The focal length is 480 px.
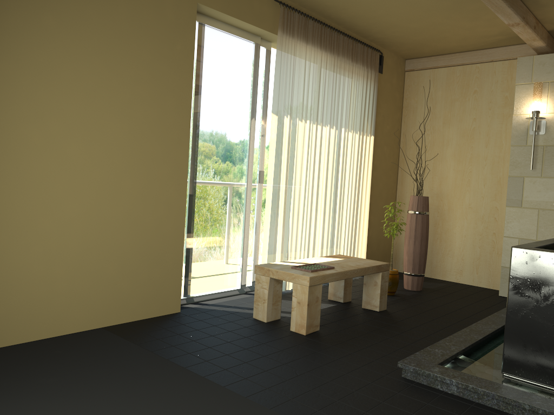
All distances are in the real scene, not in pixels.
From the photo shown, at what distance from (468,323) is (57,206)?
3.12 metres

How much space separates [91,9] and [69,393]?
220 cm

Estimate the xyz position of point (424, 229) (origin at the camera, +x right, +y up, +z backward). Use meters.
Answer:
(1.51, -0.30, -4.89)

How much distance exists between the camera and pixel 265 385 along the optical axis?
2412 millimetres

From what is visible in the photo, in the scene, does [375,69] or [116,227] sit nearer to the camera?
[116,227]

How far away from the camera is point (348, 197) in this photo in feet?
16.9

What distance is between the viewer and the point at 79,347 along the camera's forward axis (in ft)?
9.08

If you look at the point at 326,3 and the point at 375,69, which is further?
the point at 375,69

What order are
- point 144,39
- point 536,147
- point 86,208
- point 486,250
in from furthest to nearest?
point 486,250 → point 536,147 → point 144,39 → point 86,208

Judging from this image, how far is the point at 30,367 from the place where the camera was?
2449mm

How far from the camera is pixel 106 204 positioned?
123 inches

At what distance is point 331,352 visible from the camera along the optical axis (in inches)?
116

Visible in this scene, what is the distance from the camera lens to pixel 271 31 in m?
4.15

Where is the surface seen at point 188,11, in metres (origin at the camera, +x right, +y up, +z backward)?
(-0.65, 1.38, -3.49)

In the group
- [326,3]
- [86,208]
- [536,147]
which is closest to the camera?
[86,208]

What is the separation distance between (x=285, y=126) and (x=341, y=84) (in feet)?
3.25

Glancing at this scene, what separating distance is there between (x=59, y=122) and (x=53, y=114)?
56 millimetres

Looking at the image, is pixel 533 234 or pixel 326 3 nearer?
pixel 326 3

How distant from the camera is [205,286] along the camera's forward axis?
402 centimetres

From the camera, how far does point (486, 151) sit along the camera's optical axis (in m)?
5.33

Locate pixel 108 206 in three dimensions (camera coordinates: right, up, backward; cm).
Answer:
(-110, -4, -312)

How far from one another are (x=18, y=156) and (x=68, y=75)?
57 cm

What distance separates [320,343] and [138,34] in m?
2.37
